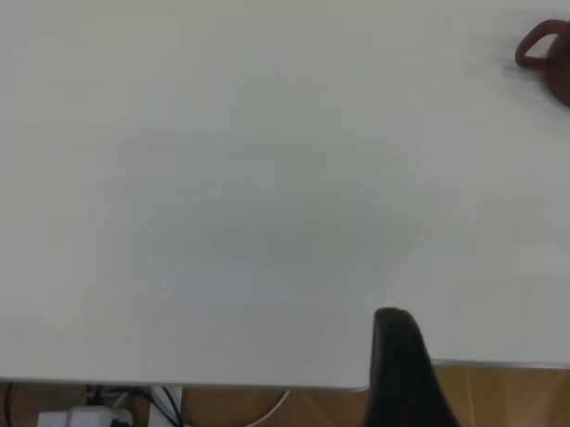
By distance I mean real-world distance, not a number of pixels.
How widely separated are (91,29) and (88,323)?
0.312 metres

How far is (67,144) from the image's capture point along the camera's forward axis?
0.541 m

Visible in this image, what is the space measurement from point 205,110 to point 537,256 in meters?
0.338

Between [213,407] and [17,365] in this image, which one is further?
[213,407]

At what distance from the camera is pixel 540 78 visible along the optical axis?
23.54 inches

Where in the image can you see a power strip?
[85,419]

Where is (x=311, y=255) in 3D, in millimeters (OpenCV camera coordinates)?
(23, 38, 504)

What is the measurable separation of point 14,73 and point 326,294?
1.236 ft

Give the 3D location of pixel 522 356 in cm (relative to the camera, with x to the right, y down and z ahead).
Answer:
(19.6, 11.9, 47.4)

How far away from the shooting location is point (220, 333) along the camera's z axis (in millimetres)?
472

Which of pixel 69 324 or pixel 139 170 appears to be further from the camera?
pixel 139 170

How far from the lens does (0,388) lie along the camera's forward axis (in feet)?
5.524

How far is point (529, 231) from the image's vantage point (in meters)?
0.523

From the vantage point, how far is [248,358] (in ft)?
1.523

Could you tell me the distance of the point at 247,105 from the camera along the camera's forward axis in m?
0.569

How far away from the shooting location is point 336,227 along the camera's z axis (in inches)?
20.34

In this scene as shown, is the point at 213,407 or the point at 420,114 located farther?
the point at 213,407

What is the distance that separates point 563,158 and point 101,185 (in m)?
0.439
